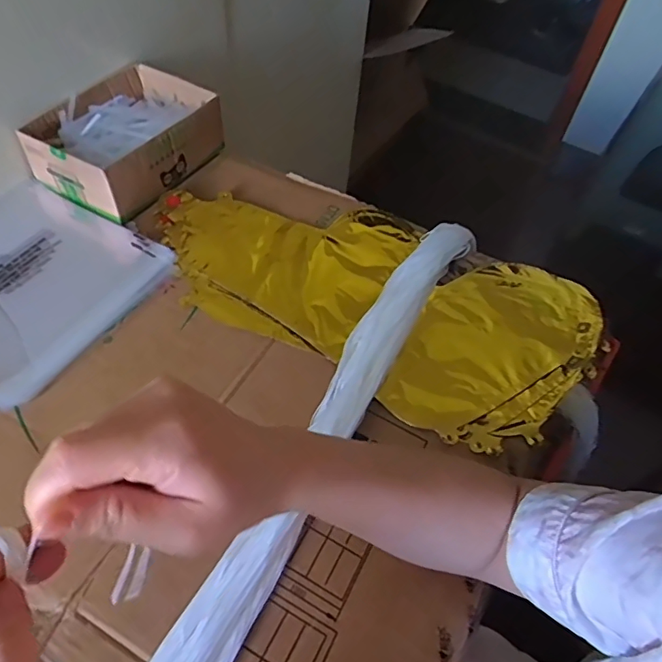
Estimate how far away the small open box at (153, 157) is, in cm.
62.3
